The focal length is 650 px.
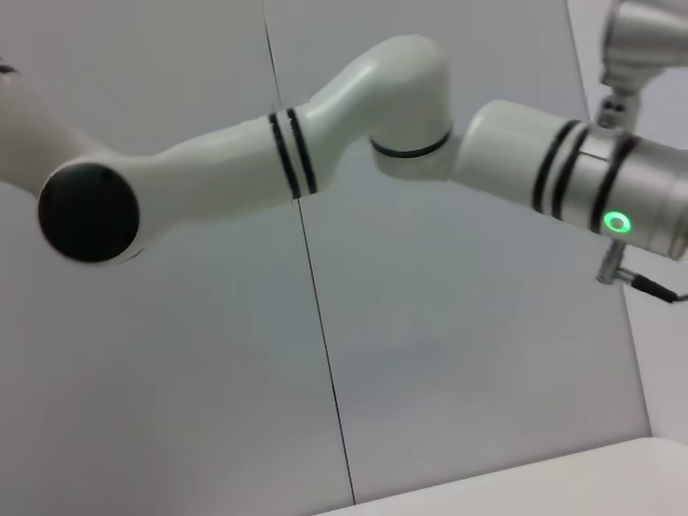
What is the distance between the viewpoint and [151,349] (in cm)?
72.5

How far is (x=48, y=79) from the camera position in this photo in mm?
715

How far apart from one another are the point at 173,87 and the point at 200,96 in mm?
31

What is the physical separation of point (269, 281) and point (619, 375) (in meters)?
0.46

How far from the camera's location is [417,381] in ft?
2.59

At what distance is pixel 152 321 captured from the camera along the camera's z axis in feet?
2.38

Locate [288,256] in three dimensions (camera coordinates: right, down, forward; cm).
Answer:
(-7.4, -0.4, 76.4)

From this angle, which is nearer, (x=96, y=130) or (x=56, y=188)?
(x=56, y=188)

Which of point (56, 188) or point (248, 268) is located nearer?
point (56, 188)

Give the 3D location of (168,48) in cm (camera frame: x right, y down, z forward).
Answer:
(-20.8, -23.9, 74.5)

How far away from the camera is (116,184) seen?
366 mm

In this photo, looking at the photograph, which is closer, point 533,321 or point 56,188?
point 56,188

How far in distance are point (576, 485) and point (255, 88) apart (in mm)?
575

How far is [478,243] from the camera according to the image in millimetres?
811

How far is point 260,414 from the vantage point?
0.75m

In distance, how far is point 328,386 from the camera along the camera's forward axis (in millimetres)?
766

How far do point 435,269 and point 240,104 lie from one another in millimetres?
305

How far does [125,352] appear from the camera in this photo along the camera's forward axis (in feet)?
2.36

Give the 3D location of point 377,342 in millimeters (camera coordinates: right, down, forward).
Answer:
(32, 100, 781)

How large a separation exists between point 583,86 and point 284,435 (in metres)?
0.57

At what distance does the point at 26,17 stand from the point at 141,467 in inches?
19.86
